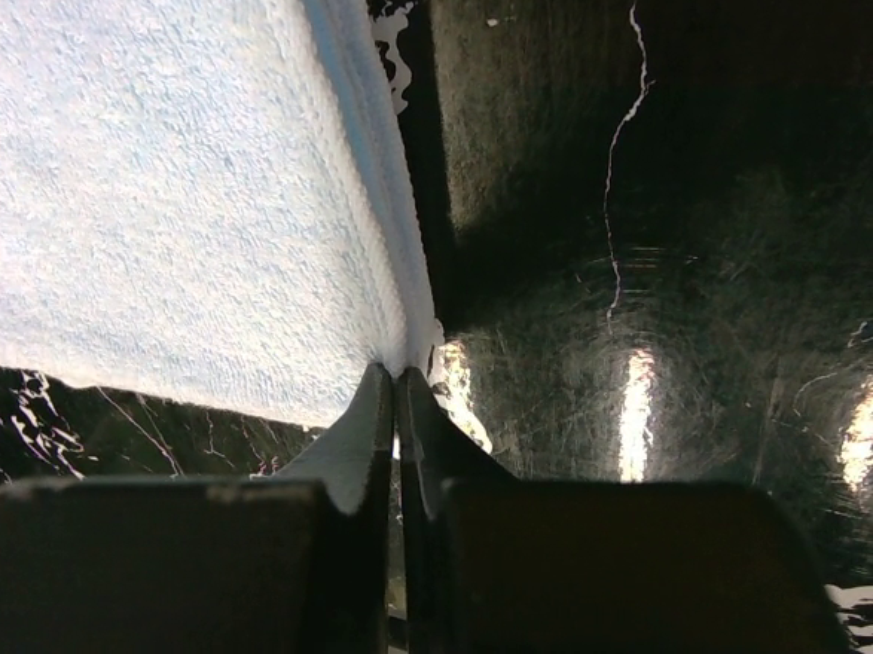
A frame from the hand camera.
Is the towel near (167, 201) right of the gripper or left of it? Tell me briefly.

The towel is positioned to the gripper's left.

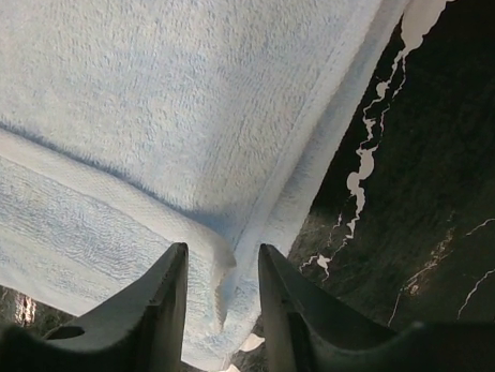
Is the towel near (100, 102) right of the gripper or left of it? Tell me briefly.

The towel is positioned to the gripper's left.

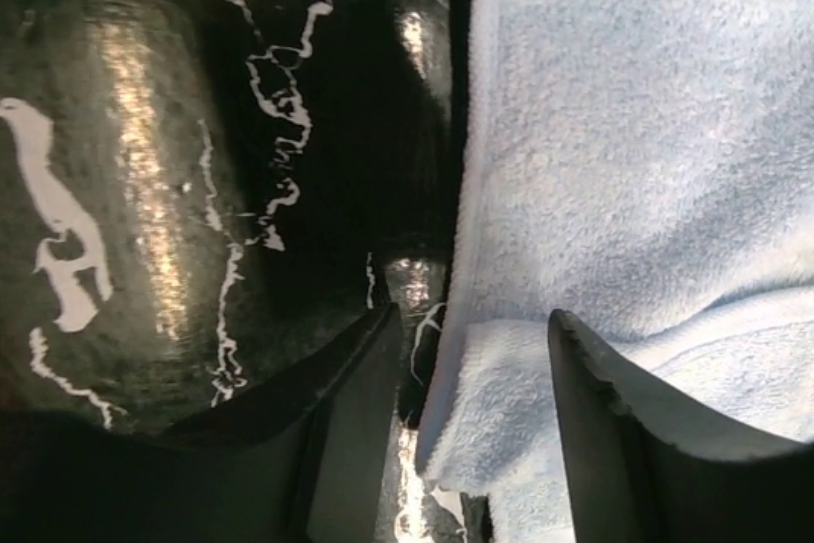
Is the towel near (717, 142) right of the gripper or left of it? Tell me briefly.

The towel is positioned to the gripper's right.

